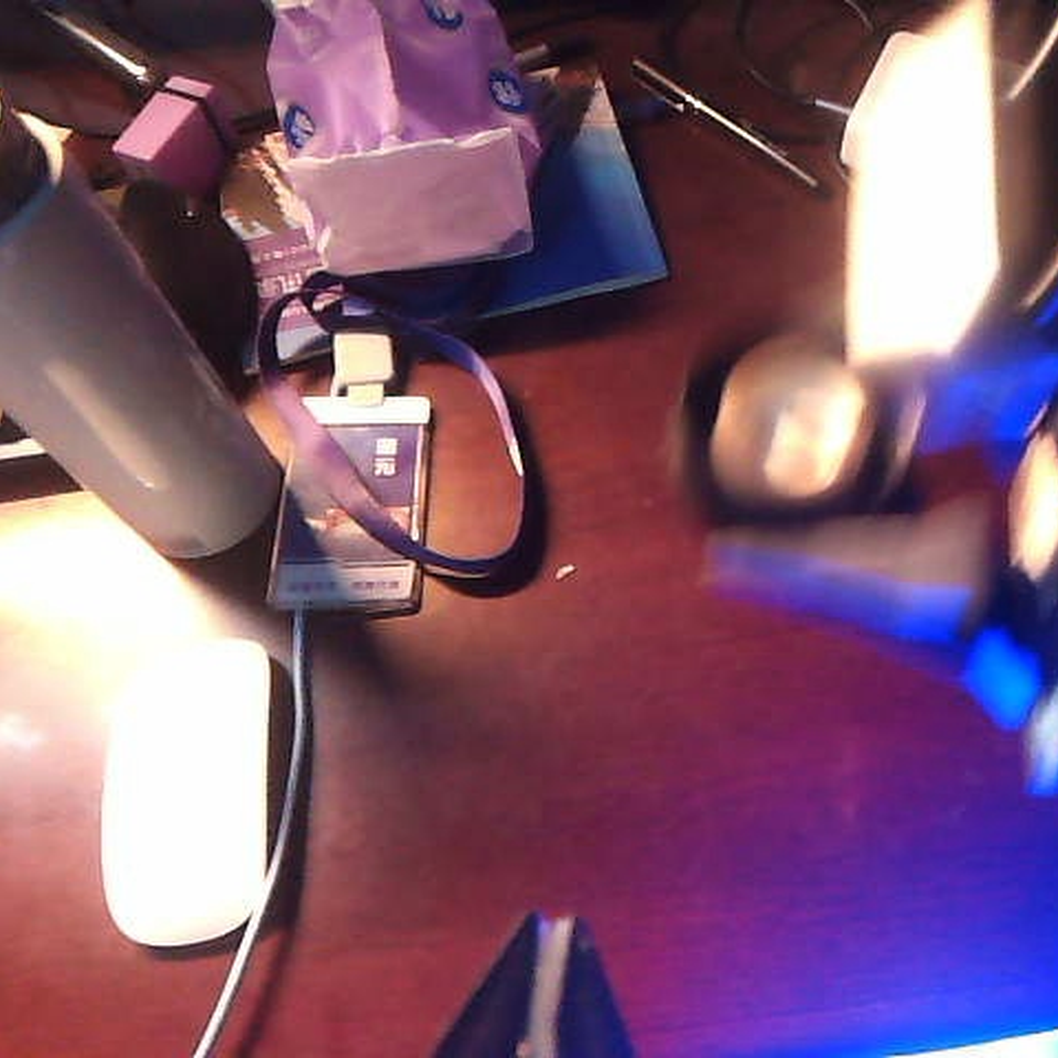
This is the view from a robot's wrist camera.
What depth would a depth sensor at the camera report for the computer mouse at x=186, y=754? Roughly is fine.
Around 37 centimeters

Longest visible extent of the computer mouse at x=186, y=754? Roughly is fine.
Around 11 centimeters

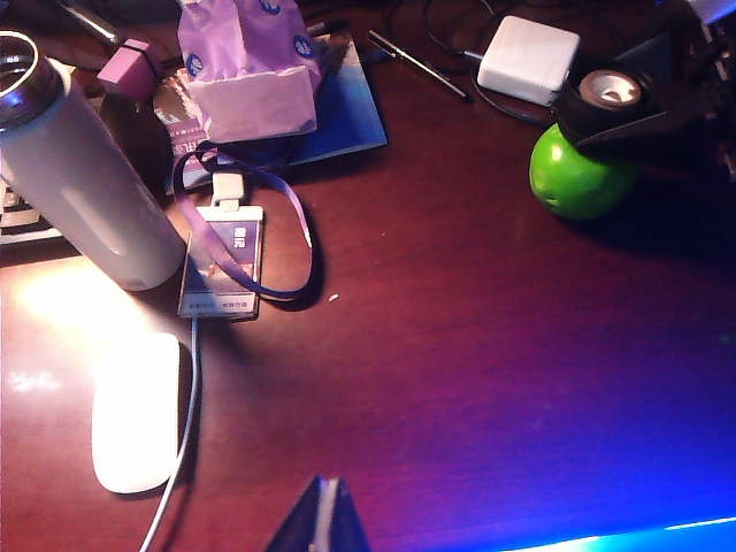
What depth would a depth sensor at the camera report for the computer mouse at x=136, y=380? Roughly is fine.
Around 38 centimeters

